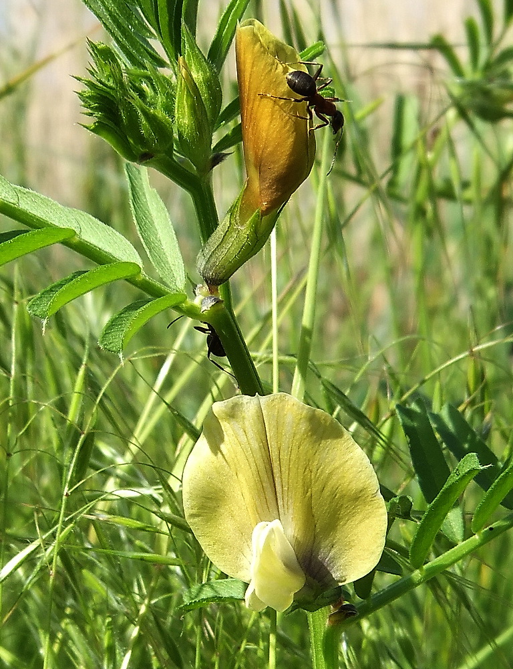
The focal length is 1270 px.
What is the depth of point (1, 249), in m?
0.131
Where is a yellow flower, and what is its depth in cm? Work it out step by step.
Position in the image: (262, 151)
Opposite edges: (226, 279), (278, 41)
Apparent size = √((278 - 226)² + (279 - 41)²) = 244 px
True size ≈ 2.4 cm
Depth = focal length · true size / apparent size = 1270 · 2.4 / 244 = 12.5 cm
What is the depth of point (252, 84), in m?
0.126
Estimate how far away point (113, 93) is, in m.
0.130
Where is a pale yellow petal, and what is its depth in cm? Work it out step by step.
Position in the image: (283, 488)
Opposite edges: (197, 443), (383, 542)
Apparent size = √((383 - 197)² + (542 - 443)²) = 211 px
True size ≈ 2.1 cm
Depth = focal length · true size / apparent size = 1270 · 2.1 / 211 = 12.6 cm
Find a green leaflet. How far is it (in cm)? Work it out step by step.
Position in the image: (155, 229)
Opposite edges: (129, 163), (178, 290)
Apparent size = √((178 - 129)² + (290 - 163)²) = 136 px
True size ≈ 1.6 cm
Depth = focal length · true size / apparent size = 1270 · 1.6 / 136 = 14.9 cm
